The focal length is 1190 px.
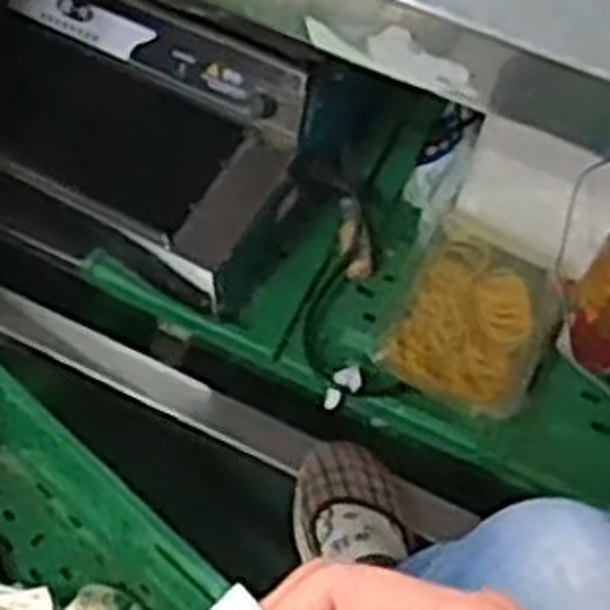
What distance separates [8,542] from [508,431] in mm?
495

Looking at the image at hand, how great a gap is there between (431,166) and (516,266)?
146mm

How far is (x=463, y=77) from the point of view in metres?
0.534

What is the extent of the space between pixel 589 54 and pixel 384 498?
1.864 ft

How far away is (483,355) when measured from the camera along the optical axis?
3.451 ft

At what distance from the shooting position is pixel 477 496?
3.739 ft

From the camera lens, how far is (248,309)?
1089 millimetres

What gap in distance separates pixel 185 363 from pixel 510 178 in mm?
447

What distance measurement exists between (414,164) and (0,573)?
0.558 metres

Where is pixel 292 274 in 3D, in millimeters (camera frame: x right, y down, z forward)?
(-12, -29, 1114)

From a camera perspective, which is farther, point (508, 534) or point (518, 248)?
point (518, 248)

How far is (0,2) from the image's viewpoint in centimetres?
112.0

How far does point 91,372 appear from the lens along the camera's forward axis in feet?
3.540

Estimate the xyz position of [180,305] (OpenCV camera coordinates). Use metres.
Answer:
(-0.113, 0.001, 1.082)

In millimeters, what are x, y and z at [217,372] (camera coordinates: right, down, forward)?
(-96, 73, 1304)

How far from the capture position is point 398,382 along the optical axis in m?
1.039

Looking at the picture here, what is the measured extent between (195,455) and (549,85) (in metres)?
0.768

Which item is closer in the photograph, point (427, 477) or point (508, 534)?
point (508, 534)

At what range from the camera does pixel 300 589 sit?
0.313 m

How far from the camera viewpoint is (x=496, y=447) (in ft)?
3.388
